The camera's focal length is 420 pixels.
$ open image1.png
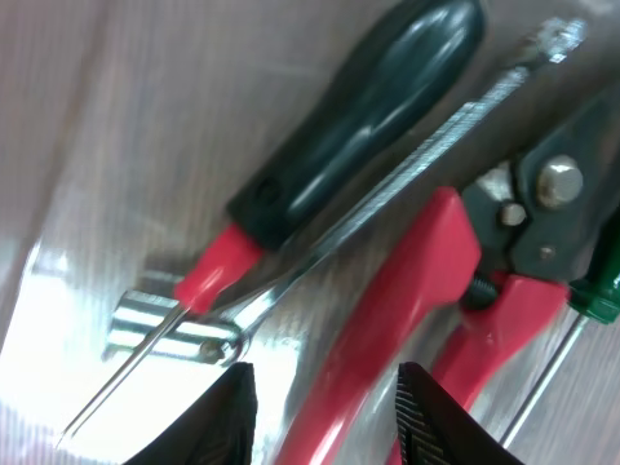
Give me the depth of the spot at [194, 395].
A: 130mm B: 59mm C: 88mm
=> A
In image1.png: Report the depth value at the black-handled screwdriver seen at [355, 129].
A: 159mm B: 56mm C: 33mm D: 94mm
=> D
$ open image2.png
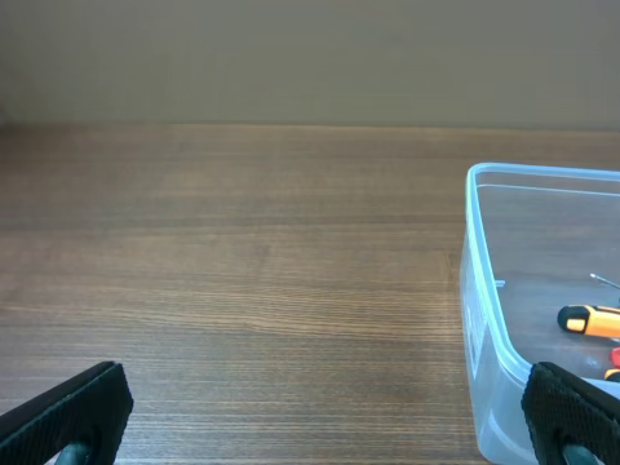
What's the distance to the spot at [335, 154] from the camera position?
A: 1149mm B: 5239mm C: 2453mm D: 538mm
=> D
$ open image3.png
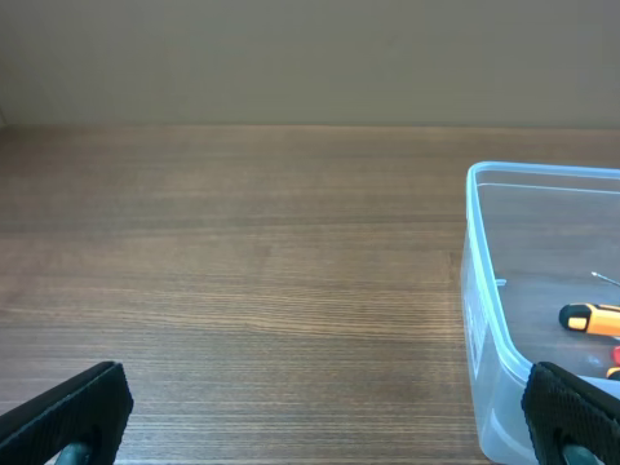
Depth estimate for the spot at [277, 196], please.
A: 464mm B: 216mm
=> A
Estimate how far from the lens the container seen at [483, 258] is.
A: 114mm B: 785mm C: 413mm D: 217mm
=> D
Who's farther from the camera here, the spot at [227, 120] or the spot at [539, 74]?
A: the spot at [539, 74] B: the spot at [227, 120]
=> B
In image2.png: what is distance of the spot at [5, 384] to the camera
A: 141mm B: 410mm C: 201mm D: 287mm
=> D
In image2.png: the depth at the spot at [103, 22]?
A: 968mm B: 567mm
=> B
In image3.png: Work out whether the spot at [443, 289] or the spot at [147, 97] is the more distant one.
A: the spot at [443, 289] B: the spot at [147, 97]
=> B
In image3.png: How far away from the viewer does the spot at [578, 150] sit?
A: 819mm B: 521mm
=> B
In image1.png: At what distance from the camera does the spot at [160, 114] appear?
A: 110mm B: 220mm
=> A
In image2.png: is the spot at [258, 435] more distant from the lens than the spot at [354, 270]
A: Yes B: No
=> B
